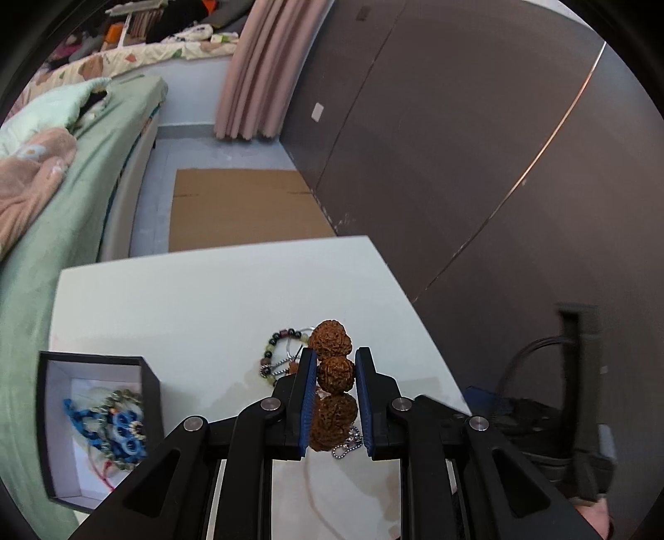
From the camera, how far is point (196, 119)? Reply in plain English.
It's roughly 115.3 centimetres from the lens.
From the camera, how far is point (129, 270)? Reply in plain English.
It's roughly 21.4 centimetres from the lens.
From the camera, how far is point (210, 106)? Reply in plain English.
It's roughly 112.5 centimetres from the lens.
